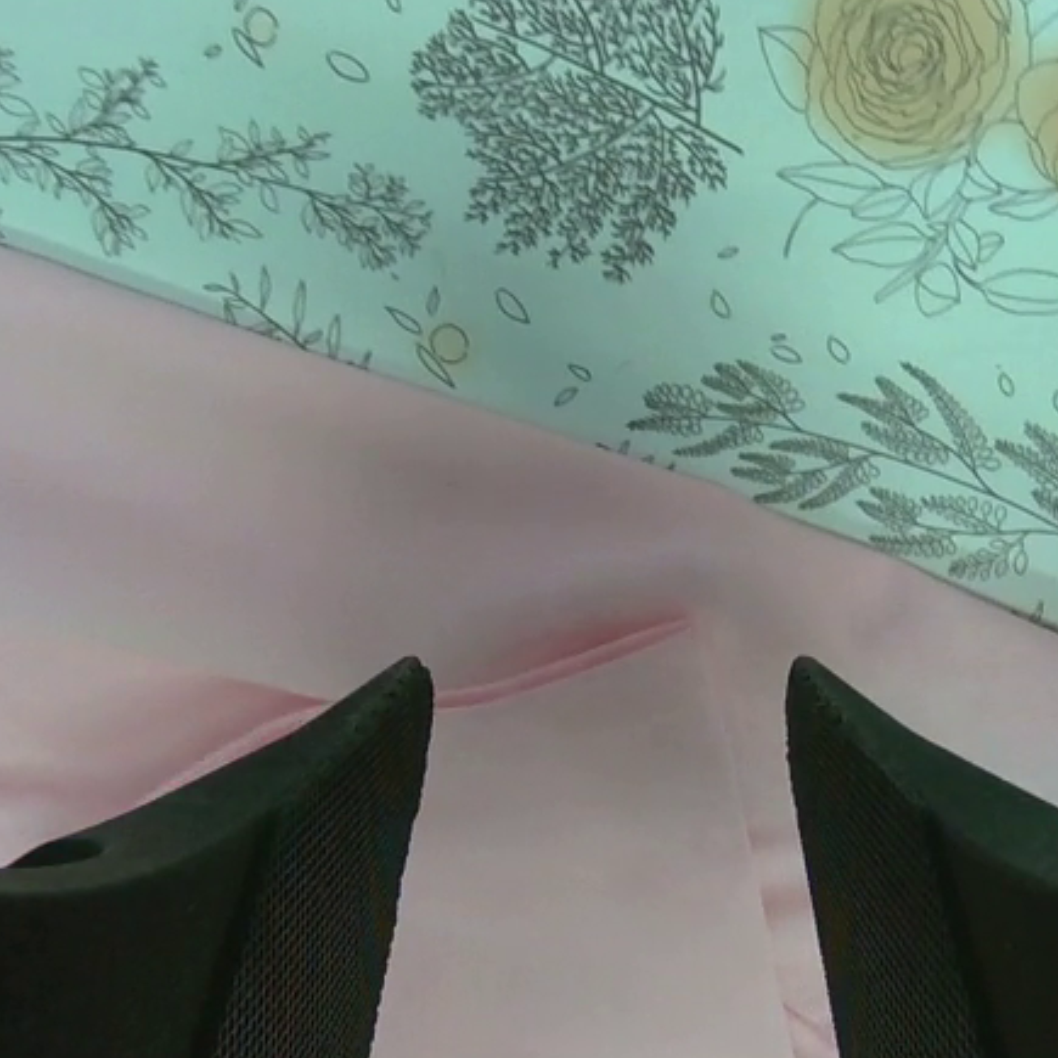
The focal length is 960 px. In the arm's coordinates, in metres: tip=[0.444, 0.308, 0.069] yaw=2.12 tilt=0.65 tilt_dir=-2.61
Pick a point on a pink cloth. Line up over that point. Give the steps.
Pink cloth: pixel (130, 521)
Spot straight below the gripper: (606, 597)
Error right in the image ≈ -0.096 m
Error up in the image ≈ 0.017 m
Image right, in the arm's axes = (cos(yaw), sin(yaw)) = (cos(2.12), sin(2.12)) = (-0.522, 0.853)
Image up, in the arm's axes = (-sin(yaw), cos(yaw)) = (-0.853, -0.522)
Move = error right × image right + error up × image up = -0.096 × (-0.522, 0.853) + 0.017 × (-0.853, -0.522) = (0.036, -0.091) m
Target = tip + move = (0.444, 0.308) + (0.036, -0.091) = (0.480, 0.217) m
Length of the move = √(0.036² + (-0.091)²) = 0.098 m
Lined up before moving (within 0.02 m)? 0.098 ≥ 0.02, so no
